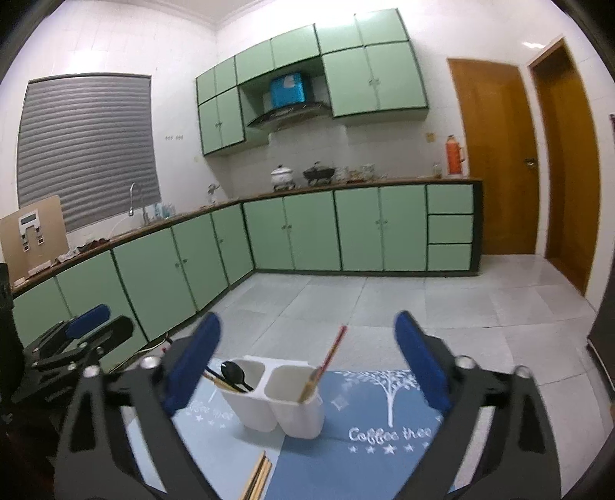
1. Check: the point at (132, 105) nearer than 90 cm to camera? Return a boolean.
false
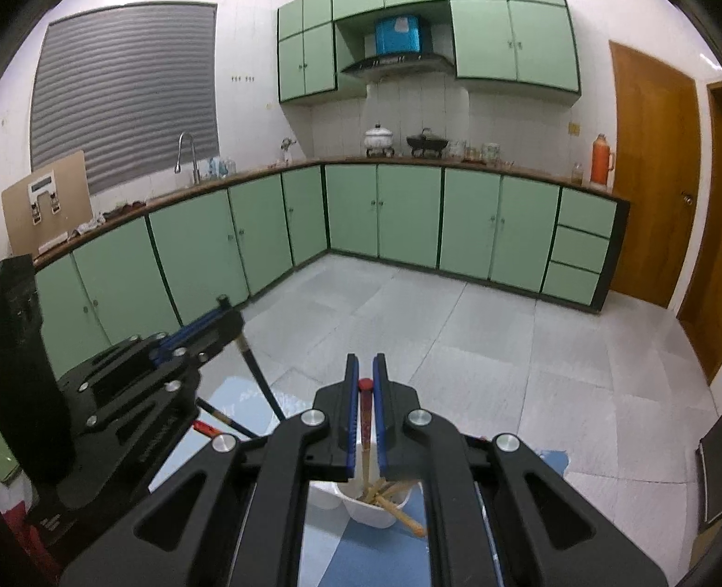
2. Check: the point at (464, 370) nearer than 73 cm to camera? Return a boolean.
false
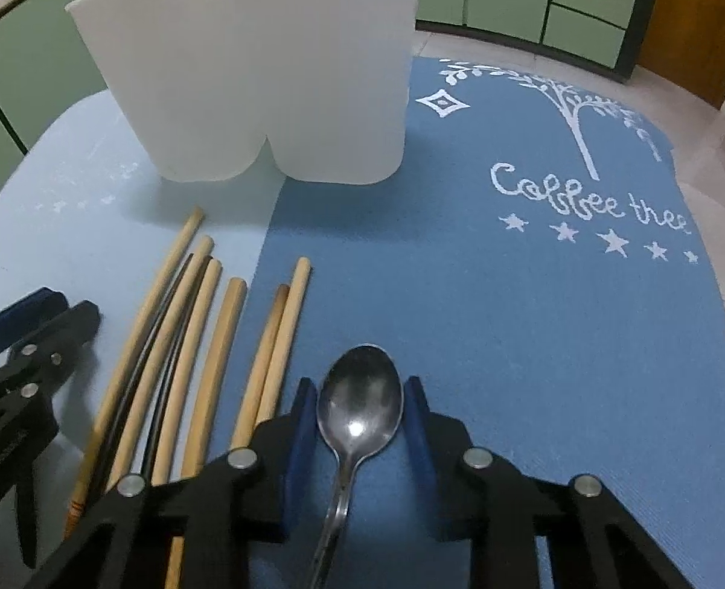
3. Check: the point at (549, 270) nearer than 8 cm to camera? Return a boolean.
false
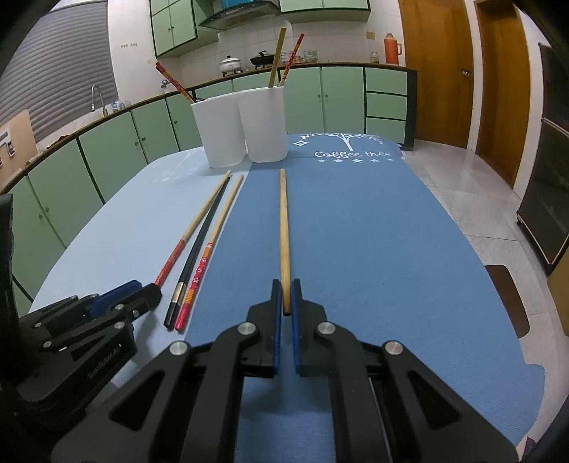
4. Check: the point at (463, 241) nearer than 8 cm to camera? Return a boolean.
false
